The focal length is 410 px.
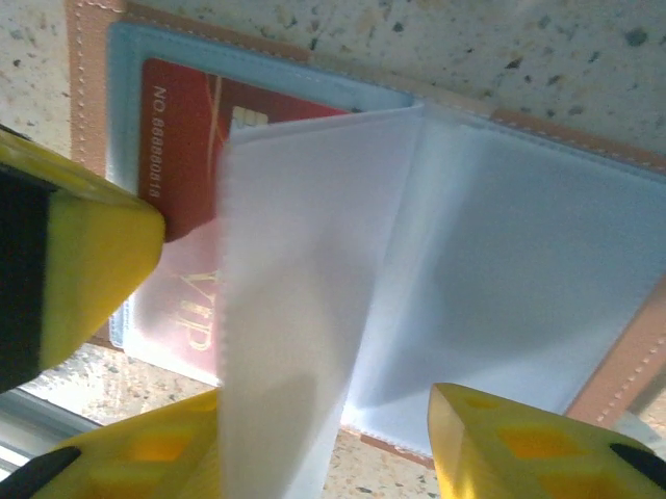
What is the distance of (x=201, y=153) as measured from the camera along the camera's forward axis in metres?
0.101

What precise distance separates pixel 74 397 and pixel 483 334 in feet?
0.520

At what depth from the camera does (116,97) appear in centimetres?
10.2

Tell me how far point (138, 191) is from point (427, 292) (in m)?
0.081

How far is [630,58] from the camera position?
8.3cm

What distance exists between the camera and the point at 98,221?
0.074 m

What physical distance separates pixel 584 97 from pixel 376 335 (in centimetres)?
7.5

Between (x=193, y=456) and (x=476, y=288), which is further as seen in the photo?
(x=476, y=288)

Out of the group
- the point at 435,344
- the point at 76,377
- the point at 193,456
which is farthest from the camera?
the point at 76,377

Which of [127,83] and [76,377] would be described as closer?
[127,83]

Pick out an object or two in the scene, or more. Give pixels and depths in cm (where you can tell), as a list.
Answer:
- raised clear sleeve (303,261)
- card holder (88,84): 10.7 cm

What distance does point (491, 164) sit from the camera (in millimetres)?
95

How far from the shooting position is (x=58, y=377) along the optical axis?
0.160m

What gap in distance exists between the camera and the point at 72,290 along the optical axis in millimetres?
73

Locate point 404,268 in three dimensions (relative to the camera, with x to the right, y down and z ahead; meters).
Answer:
(0.018, 0.004, 0.105)

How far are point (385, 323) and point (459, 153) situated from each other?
4.8 cm

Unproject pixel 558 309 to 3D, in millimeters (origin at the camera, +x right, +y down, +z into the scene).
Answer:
(56, 14, 102)

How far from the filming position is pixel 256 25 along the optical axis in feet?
0.306
